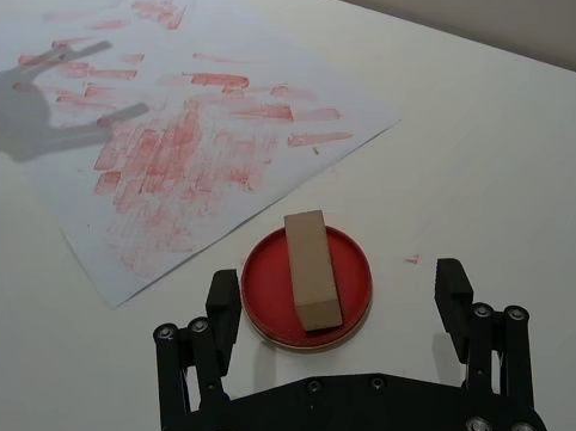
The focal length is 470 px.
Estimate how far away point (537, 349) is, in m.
0.225
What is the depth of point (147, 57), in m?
0.366
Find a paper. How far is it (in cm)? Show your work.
Pixel: (245, 118)
Opposite edges: (31, 176), (266, 24)
Size in pixels = √((266 - 31)² + (176 - 24)²) = 280 px
Physical size ≈ 21.3 cm
Depth = focal length × physical size / size in pixels = 470 × 21.3 / 280 = 35.8 cm
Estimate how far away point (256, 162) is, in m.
0.300
